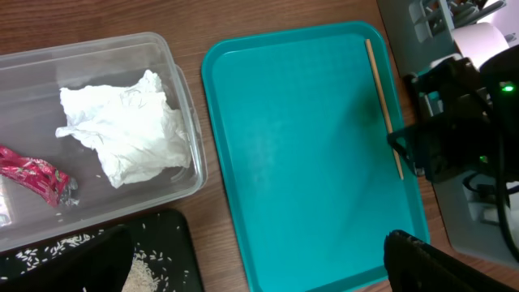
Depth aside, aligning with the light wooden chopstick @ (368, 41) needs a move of 18.3 cm right and 3.7 cm up.
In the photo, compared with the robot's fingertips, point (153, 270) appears lower.
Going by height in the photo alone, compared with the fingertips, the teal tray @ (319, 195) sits higher.
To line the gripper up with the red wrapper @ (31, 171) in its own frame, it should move 28.3 cm left and 9.7 cm down.
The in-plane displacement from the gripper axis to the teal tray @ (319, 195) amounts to 9.4 cm right and 18.0 cm down.
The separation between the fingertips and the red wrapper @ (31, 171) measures 36.2 cm.
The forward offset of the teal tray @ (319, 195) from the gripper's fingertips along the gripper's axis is 26.8 cm.
